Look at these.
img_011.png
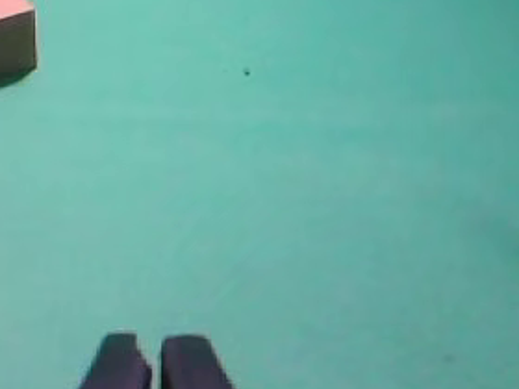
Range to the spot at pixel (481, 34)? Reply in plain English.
It's roughly 44.6 centimetres from the lens.
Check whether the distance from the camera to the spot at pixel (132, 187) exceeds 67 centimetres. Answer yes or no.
no
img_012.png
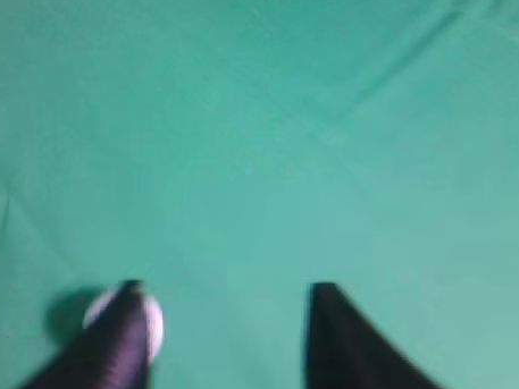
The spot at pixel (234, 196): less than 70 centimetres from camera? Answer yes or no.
yes
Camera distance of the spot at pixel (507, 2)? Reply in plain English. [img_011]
Looks like 47.1 centimetres.
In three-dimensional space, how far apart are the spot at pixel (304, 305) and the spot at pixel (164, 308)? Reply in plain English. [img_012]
About 8.2 centimetres.
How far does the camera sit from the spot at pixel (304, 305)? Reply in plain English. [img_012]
Close to 33.4 centimetres.
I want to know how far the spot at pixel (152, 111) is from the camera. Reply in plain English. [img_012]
The depth is 38.2 centimetres.
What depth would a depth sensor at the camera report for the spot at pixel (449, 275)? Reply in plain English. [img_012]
It's 34.1 centimetres away.
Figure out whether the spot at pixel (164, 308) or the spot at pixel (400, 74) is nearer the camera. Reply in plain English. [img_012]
The spot at pixel (164, 308) is closer.
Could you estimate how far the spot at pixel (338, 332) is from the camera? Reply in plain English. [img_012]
I'd say 9.8 centimetres.
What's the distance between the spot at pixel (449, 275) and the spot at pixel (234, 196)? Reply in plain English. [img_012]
Around 13.6 centimetres.
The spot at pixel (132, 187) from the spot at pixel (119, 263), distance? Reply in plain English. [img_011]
It's about 4.0 centimetres.
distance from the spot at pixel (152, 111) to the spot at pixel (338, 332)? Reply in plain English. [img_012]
I'd say 30.9 centimetres.
